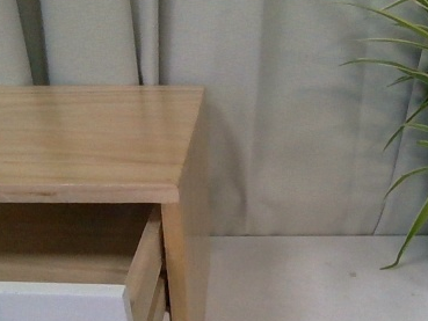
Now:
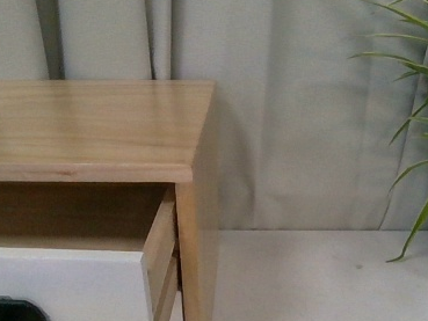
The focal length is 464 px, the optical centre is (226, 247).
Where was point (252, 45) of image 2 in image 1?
[242, 49]
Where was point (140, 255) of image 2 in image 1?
[123, 288]
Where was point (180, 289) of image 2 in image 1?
[168, 310]
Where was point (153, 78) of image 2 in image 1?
[140, 83]
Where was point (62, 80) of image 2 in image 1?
[45, 86]
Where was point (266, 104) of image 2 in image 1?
[257, 109]
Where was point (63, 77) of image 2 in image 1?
[47, 82]
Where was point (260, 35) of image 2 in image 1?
[250, 38]
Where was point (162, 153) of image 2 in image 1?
[148, 171]
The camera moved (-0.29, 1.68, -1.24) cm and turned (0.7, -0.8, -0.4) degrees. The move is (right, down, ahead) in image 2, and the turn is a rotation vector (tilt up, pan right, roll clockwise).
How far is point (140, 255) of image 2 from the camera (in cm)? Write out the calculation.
Match in image 1: (123, 288)
Lens distortion: small
With the camera's turn undone = (123, 288) rotated by (-0.7, 0.8, 0.4) degrees = (129, 293)
Shift in y = 293 - 255 = 38 px
Pixels from centre = 293 - 247 = 46 px
Depth = (focal length × move down - pixels from centre × move ahead) / shift = (464 × 1.68 - 46 × (-1.24)) / 38 = (779.52 - (-57.04)) / 38 = 836.56 / 38 = 22.0 cm
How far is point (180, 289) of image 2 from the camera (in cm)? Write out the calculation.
Match in image 1: (168, 310)
Lens distortion: small
With the camera's turn undone = (168, 310) rotated by (-0.7, 0.8, 0.4) degrees = (174, 315)
Shift in y = 315 - 289 = 26 px
Pixels from centre = 315 - 247 = 68 px
Depth = (focal length × move down - pixels from centre × move ahead) / shift = (464 × 1.68 - 68 × (-1.24)) / 26 = (779.52 - (-84.32)) / 26 = 863.84 / 26 = 33.2 cm
